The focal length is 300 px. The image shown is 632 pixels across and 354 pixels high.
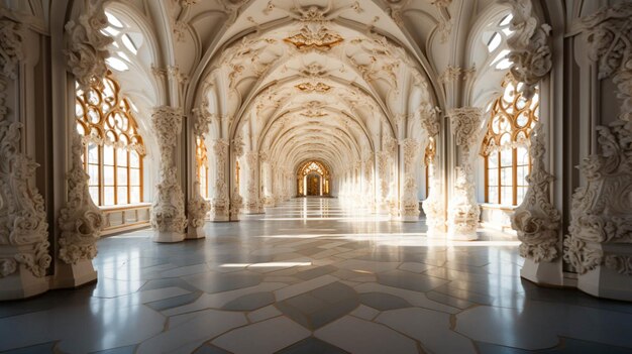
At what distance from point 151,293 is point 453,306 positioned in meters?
3.71

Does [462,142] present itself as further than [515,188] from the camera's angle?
No

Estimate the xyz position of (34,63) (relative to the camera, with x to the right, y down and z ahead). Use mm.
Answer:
(-3739, -1517, 4000)

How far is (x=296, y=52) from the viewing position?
487 inches

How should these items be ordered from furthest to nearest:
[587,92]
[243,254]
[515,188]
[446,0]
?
1. [515,188]
2. [446,0]
3. [243,254]
4. [587,92]

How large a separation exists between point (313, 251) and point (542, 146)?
445 centimetres

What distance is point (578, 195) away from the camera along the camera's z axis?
387cm

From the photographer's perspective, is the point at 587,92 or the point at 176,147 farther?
the point at 176,147

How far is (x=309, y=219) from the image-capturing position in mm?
13711

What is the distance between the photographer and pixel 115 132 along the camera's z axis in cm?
1111

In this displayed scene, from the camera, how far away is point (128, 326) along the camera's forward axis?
2.96m

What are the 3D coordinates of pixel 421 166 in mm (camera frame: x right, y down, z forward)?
(6506, -623, 18547)

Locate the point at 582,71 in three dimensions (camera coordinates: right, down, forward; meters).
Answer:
(3.54, -1.41, 4.01)

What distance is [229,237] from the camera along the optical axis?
8.63 metres

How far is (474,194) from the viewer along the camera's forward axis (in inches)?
322

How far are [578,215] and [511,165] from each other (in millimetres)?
8081

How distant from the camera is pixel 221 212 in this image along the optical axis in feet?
43.3

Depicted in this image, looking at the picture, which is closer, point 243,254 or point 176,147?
point 243,254

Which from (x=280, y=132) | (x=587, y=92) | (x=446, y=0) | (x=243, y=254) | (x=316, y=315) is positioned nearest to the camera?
(x=316, y=315)

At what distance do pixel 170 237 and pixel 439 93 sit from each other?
8.33m

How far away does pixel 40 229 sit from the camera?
387 centimetres

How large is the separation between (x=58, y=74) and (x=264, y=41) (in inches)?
317

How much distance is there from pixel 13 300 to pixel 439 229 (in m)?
8.66
